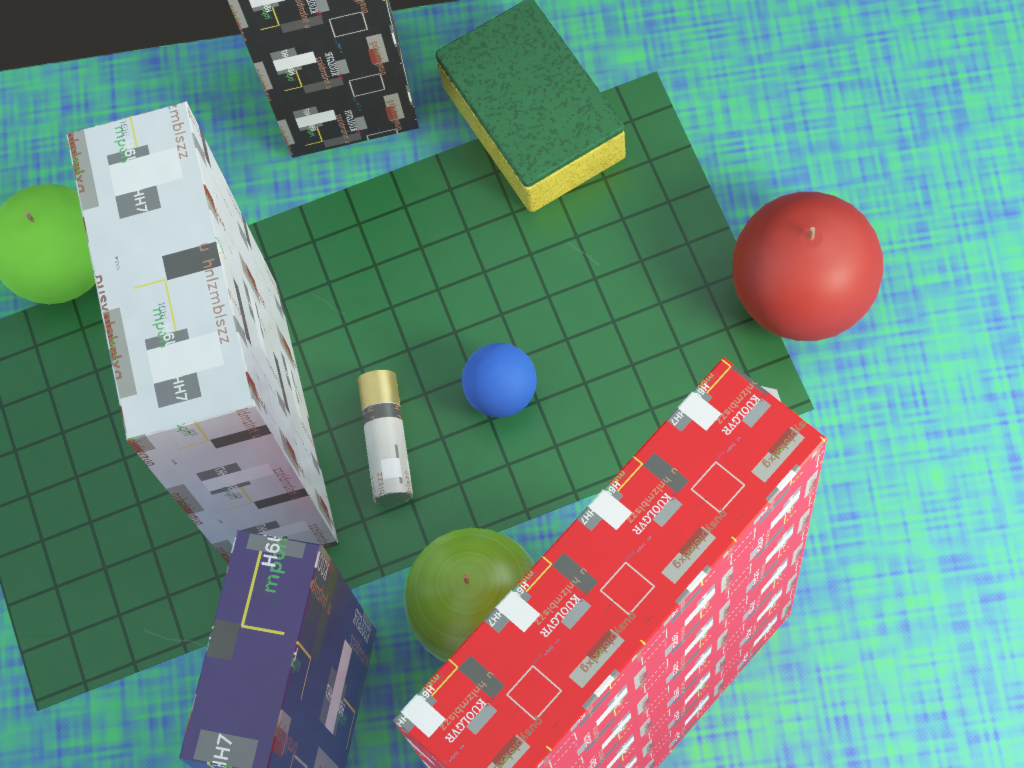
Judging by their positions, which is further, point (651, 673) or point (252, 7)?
point (252, 7)

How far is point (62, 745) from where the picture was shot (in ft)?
3.353

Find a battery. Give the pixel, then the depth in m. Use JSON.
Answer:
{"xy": [385, 437], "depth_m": 1.044}

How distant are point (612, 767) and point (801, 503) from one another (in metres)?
0.155

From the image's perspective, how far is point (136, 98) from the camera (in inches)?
45.39

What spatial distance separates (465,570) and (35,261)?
0.295 m

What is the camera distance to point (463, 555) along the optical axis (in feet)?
3.196

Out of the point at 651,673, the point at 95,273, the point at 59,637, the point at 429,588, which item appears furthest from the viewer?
the point at 59,637

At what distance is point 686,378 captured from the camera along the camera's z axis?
3.489 ft

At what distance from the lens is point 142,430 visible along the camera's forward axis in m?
0.842

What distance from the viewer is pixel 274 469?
91.8 centimetres

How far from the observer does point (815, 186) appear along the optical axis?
3.601 ft

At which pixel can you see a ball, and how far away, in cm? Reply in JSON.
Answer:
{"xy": [499, 380], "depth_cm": 103.1}

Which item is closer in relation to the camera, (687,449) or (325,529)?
(687,449)

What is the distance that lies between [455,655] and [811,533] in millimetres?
345

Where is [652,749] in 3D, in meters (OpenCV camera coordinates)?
(0.067, 0.173, 0.933)

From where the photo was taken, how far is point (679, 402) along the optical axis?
1059mm

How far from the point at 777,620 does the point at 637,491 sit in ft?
0.870

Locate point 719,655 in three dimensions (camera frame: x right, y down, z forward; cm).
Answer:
(9.5, 12.5, 90.5)
